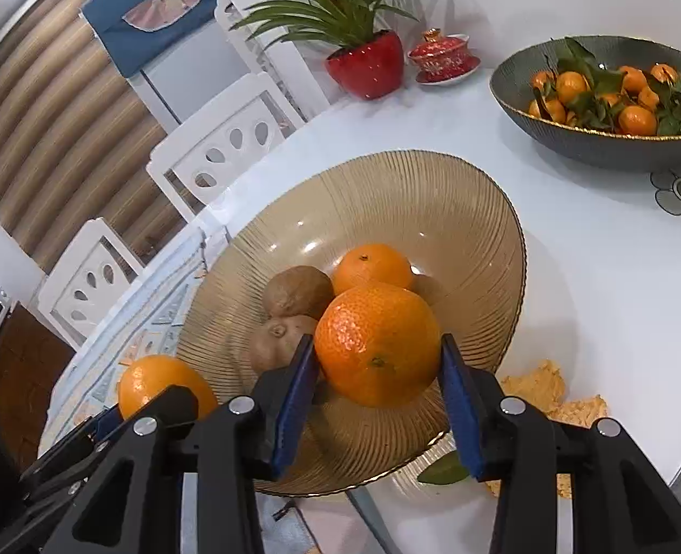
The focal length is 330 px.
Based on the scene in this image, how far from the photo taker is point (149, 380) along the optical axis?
129mm

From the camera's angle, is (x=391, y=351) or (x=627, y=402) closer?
(x=391, y=351)

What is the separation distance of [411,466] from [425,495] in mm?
22

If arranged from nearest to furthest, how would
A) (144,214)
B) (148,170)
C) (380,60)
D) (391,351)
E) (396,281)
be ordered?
(391,351) < (396,281) < (380,60) < (148,170) < (144,214)

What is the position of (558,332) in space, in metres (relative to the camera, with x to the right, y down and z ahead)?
(0.138, 0.038, 0.178)

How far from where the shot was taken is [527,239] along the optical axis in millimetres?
233

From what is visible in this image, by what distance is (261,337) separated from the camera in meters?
0.231

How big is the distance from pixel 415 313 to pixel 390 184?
19.5 centimetres

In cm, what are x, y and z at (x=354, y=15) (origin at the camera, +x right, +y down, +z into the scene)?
(1.0, -45.0, 44.9)

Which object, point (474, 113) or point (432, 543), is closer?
point (432, 543)

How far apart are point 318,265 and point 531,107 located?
0.259 metres

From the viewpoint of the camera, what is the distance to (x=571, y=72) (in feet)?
0.706

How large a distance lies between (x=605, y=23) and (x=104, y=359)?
0.903 metres

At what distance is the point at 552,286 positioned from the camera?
0.199 m

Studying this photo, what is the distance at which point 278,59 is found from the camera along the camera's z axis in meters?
0.710

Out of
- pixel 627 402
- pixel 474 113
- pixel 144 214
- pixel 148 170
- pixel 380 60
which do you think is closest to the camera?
pixel 627 402

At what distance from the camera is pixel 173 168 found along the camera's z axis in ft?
2.252

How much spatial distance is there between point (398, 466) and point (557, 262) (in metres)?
0.183

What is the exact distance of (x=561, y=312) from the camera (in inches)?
7.28

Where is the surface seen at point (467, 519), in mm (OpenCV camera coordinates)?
(66, 137, 140)

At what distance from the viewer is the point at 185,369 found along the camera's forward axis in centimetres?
14.4

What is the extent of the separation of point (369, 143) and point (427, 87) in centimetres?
18.4
